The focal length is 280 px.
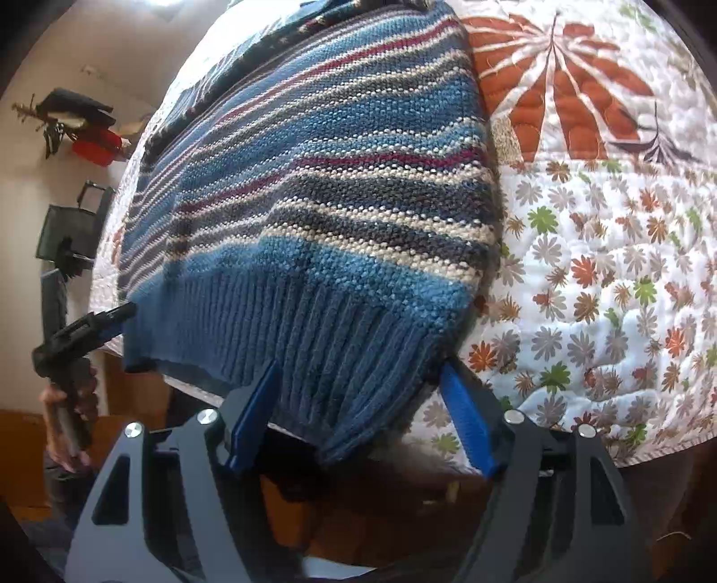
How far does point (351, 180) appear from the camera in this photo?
139 mm

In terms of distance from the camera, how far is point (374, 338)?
12.4 cm

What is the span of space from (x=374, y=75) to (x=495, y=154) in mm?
100

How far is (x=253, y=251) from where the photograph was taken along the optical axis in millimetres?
164

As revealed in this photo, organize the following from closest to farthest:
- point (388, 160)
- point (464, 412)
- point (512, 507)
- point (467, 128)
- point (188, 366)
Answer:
1. point (512, 507)
2. point (464, 412)
3. point (467, 128)
4. point (388, 160)
5. point (188, 366)

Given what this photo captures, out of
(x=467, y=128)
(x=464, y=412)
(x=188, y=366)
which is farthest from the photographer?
(x=188, y=366)

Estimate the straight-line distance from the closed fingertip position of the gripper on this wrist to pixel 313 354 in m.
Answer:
0.027

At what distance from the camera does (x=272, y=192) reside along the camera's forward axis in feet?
0.553

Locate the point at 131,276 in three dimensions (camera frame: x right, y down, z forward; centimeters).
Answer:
(-33.0, -2.7, 29.6)

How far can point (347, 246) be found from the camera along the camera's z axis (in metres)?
0.135

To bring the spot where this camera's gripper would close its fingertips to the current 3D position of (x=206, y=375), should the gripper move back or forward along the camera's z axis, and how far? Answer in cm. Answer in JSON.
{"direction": "forward", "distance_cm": 6.6}

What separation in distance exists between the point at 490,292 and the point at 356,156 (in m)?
0.100

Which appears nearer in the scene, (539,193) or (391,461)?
(539,193)

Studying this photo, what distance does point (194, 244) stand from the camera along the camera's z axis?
21.1 centimetres

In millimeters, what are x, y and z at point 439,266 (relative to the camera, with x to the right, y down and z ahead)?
(33, -12, 113)

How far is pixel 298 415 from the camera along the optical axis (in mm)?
141

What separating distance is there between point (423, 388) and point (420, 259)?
5.8 cm

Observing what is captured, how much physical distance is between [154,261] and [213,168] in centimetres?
13.6

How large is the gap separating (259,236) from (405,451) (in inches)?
5.95

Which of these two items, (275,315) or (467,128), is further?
(275,315)

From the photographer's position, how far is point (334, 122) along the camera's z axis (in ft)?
0.498

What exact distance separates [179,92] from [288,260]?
816 mm

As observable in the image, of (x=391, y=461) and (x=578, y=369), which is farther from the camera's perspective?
(x=391, y=461)

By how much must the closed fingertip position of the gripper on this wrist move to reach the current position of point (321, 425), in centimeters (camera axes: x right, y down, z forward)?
(-2.2, 3.3, 0.6)

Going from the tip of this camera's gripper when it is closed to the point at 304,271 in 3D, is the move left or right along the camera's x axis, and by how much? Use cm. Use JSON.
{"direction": "left", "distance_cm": 3.1}

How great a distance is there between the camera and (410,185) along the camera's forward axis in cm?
12.2

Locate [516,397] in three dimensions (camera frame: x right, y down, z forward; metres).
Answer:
(0.066, 0.043, 0.098)
